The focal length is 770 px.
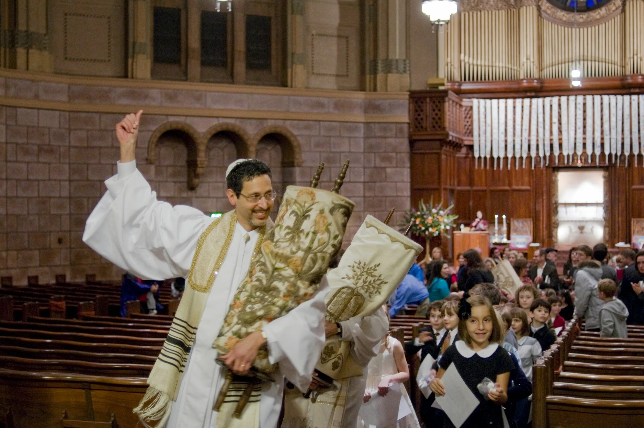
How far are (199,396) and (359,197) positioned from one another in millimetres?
12789

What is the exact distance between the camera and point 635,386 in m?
4.39

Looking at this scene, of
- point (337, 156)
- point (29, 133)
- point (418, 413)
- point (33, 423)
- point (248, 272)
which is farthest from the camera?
point (337, 156)

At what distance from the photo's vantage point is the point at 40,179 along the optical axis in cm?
1324

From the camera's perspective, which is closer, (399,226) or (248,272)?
(248,272)

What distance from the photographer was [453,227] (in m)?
16.7

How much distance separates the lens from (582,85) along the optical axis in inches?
682

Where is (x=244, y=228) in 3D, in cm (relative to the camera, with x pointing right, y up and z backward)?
(-30, -6, -302)

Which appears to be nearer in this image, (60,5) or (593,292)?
(593,292)

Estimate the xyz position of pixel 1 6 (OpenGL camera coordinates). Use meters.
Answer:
(-5.43, 3.51, -13.02)

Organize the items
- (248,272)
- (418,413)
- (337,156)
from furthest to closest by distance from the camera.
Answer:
(337,156) → (418,413) → (248,272)

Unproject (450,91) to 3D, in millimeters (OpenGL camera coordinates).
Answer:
(2618, 2485, -15648)

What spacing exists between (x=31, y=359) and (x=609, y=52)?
1564 cm

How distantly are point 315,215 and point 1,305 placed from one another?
6.26m

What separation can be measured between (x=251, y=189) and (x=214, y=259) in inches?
12.0

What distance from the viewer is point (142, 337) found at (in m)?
6.18

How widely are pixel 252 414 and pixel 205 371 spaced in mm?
241

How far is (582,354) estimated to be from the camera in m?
5.87

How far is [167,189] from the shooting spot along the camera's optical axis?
14.7 m

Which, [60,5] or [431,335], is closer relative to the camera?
[431,335]

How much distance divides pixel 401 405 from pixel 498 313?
1.01 meters

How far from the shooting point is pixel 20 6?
1310 centimetres

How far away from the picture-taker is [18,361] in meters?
5.12
